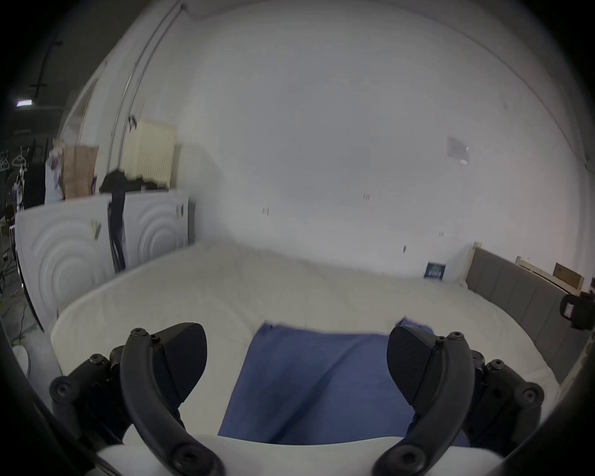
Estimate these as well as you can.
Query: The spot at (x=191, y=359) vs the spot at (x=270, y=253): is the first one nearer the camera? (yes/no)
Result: yes
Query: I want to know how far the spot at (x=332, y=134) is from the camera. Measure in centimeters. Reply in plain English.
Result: Roughly 103.2 cm from the viewpoint.
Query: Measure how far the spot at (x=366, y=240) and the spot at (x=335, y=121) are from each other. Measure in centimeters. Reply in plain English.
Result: approx 80.7 cm
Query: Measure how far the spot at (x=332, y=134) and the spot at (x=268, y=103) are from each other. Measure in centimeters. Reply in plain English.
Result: Looks like 51.5 cm.
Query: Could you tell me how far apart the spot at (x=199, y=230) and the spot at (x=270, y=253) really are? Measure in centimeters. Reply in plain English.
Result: They're about 68.7 cm apart.
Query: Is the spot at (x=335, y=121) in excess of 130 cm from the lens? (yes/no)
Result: no
